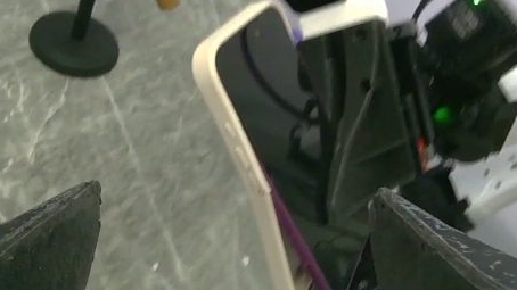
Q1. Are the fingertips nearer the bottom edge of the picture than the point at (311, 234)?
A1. No.

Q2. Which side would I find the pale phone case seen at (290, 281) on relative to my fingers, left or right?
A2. Right, judging by the image.

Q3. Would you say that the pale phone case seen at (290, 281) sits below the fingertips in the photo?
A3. Yes.

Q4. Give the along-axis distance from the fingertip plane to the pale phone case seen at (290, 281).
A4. 2.0 cm.

